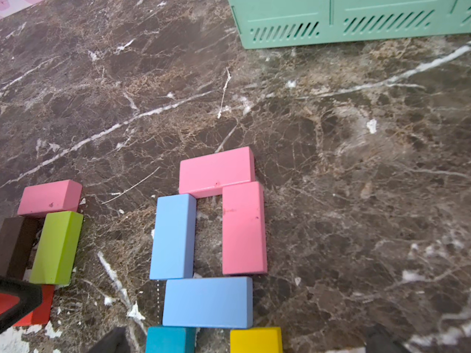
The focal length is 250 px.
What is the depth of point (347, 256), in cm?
16.3
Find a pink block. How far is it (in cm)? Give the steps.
Position in the image: (209, 172)
Edges: (179, 182), (253, 166)
Span in the image = √((253 - 179)² + (182 - 166)²) = 76 px
True span ≈ 6.3 cm
Distance from the camera = focal length × true span / span in the image = 250 × 6.3 / 76 = 20.7 cm
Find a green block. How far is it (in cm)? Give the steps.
Position in the image: (55, 257)
Edges: (38, 244), (75, 252)
Span in the image = √((75 - 38)² + (252 - 244)²) = 38 px
True span ≈ 3.5 cm
Distance from the camera = focal length × true span / span in the image = 250 × 3.5 / 38 = 23.0 cm
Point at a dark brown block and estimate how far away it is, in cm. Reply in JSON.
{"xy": [18, 232], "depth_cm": 23.9}
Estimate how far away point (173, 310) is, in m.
0.17
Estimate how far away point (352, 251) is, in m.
0.16
